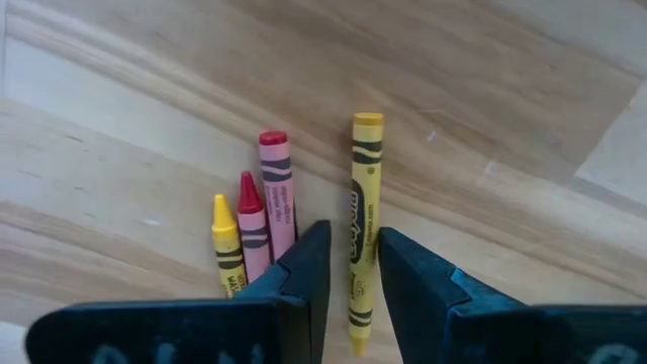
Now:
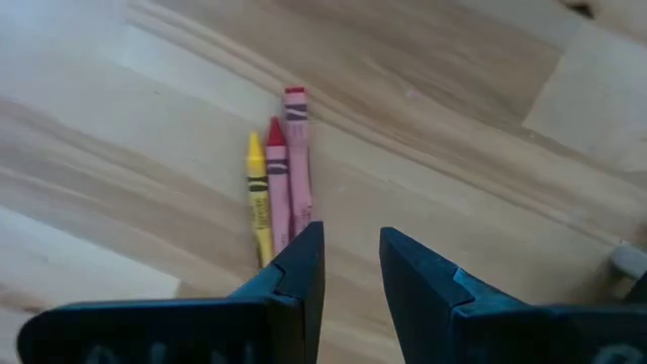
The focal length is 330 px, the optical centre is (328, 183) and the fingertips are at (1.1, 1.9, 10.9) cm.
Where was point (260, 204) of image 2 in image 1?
[233, 283]
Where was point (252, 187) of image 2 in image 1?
[222, 263]
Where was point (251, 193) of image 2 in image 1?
[221, 271]
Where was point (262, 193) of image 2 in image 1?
[235, 270]
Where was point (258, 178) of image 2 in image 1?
[229, 253]
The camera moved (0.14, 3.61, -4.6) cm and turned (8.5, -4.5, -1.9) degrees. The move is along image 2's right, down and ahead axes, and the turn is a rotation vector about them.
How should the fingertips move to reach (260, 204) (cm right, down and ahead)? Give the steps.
Same point in image 1: (233, 283)
Lens distortion: small
Without the rotation = (233, 283) rotated by (-8.5, 4.5, 1.9) degrees = (252, 334)
Parallax in y = 334 - 204 = 130 px
Pixels from centre = 334 - 183 = 151 px
Depth = (focal length * move down - pixels from centre * move ahead) / parallax = (330 * 3.61 - 151 * (-4.6)) / 130 = (1191.3 - (-694.6)) / 130 = 1885.9 / 130 = 14.5 cm
Right of the camera = (x - centre x) * depth / focal length = (260 - 328) * 14.5 / 330 = -3.0 cm
Down from the camera = (y - centre y) * depth / focal length = (204 - 183) * 14.5 / 330 = 0.9 cm
Offset = (right, down, depth) - fingertips = (-3.0, 0.9, 14.5) - (1.1, 1.9, 10.9) = (-4.1, -1.0, 3.6) cm
Is that point where the fingertips would close? no
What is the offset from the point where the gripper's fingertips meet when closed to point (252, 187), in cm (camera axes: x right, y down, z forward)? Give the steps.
Same point in image 1: (222, 263)
Lens distortion: small
Without the rotation = (222, 263) rotated by (-8.5, 4.5, 1.9) degrees = (242, 311)
Parallax in y = 311 - 187 = 124 px
Pixels from centre = 311 - 183 = 128 px
Depth = (focal length * move down - pixels from centre * move ahead) / parallax = (330 * 3.61 - 128 * (-4.6)) / 124 = (1191.3 - (-588.8)) / 124 = 1780.1 / 124 = 14.4 cm
Right of the camera = (x - centre x) * depth / focal length = (252 - 328) * 14.4 / 330 = -3.3 cm
Down from the camera = (y - centre y) * depth / focal length = (187 - 183) * 14.4 / 330 = 0.2 cm
Offset = (right, down, depth) - fingertips = (-3.3, 0.2, 14.4) - (1.1, 1.9, 10.9) = (-4.4, -1.7, 3.5) cm
Is that point where the fingertips would close? no
